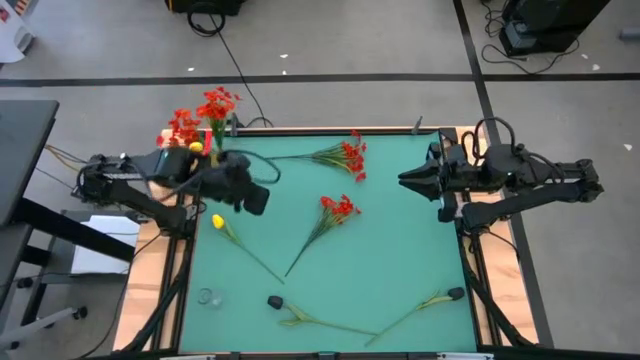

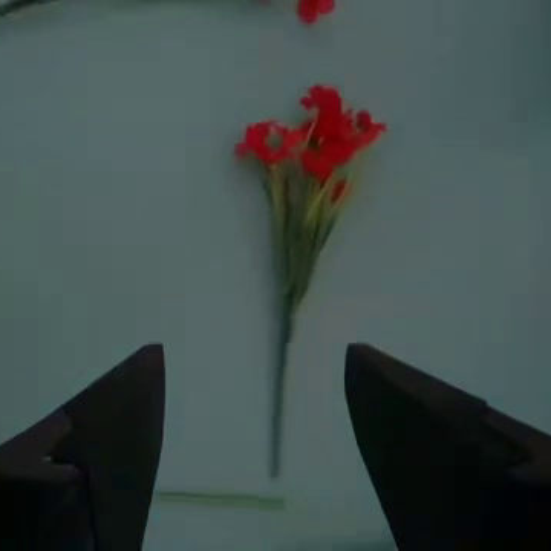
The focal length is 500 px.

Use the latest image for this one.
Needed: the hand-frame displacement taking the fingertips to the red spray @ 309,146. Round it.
Shift 7 centimeters to the right, 2 centimeters up and 33 centimeters forward.
